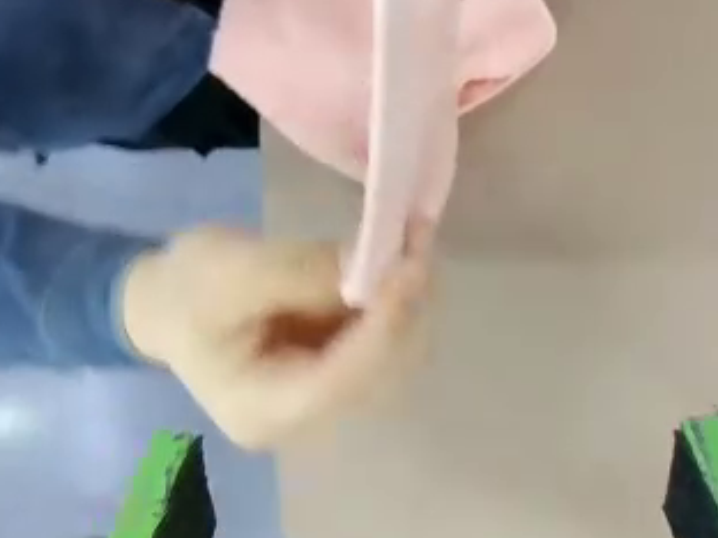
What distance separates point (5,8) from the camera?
approx. 54.1 centimeters
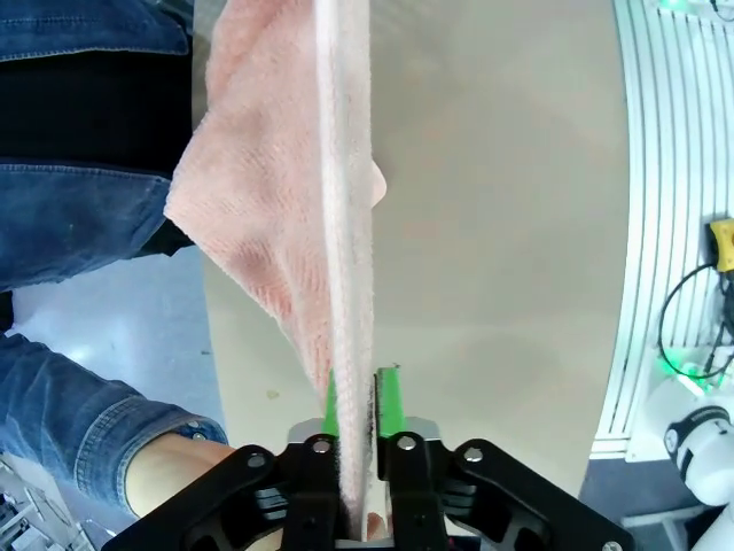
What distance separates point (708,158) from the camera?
approx. 51.2 centimeters
